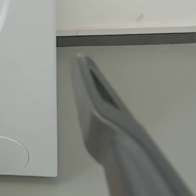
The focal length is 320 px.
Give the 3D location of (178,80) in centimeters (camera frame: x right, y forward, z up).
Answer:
(22.6, 104.1, 5.7)

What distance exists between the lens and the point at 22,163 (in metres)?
0.66

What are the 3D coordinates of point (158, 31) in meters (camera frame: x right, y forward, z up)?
(0.201, 1.161, 0.230)

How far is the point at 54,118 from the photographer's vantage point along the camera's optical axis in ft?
1.93

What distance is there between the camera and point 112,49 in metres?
1.17

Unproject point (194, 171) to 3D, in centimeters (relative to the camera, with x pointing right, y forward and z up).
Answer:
(19.1, 77.8, -15.0)

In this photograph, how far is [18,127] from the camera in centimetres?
59.2

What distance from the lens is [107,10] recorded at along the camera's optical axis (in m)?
1.10

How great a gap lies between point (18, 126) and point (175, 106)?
0.50 m

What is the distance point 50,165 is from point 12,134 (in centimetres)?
11.3

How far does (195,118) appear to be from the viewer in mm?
917

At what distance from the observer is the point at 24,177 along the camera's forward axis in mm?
716

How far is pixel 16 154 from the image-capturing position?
637 mm

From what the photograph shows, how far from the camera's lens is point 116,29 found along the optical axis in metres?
1.15

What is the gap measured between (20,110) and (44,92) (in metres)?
0.06
